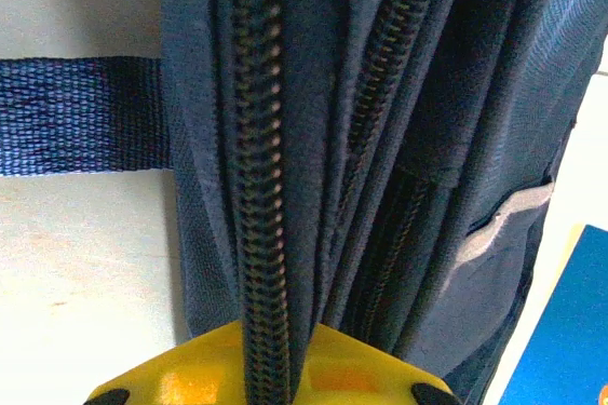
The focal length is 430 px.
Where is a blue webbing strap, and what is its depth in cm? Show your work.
Pixel: (35, 112)
Edges: (43, 174), (44, 59)
Size in pixels = √((44 - 43)² + (174 - 59)²) = 115 px
Physical size ≈ 2.4 cm
Depth = focal length × physical size / size in pixels = 430 × 2.4 / 115 = 9.0 cm
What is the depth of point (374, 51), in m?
0.072
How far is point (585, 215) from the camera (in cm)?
66.9
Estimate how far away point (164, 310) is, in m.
0.146
